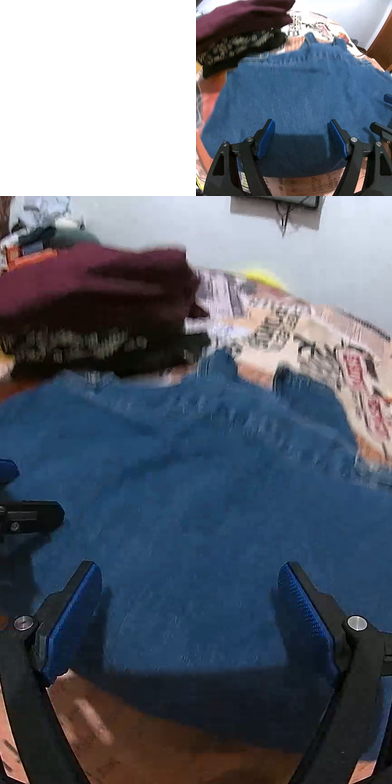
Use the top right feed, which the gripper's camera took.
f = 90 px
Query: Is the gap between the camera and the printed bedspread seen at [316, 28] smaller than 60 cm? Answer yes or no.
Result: yes
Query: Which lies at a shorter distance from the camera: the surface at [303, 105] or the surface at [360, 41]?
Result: the surface at [303, 105]
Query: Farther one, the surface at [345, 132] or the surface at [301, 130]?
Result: the surface at [301, 130]
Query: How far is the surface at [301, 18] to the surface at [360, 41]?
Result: about 182.6 cm
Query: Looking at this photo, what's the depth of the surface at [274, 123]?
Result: about 11.7 cm
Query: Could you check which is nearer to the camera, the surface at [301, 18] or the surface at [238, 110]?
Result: the surface at [238, 110]
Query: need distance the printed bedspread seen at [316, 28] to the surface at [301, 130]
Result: about 52.1 cm
